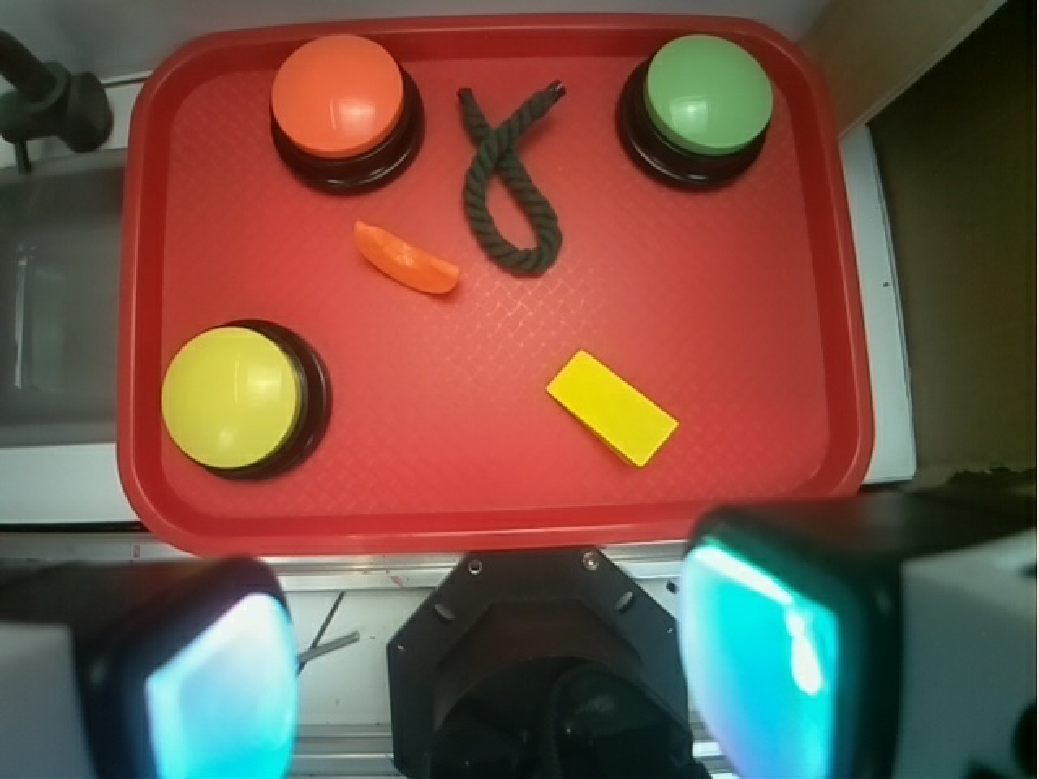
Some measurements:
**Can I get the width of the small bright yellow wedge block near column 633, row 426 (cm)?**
3.2 centimeters

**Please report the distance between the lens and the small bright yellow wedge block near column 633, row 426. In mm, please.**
283 millimeters

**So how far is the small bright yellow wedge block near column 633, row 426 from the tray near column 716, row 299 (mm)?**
91 millimeters

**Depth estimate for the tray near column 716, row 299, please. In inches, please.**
11.9 inches

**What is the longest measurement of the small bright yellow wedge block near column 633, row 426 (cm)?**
6.4 centimeters

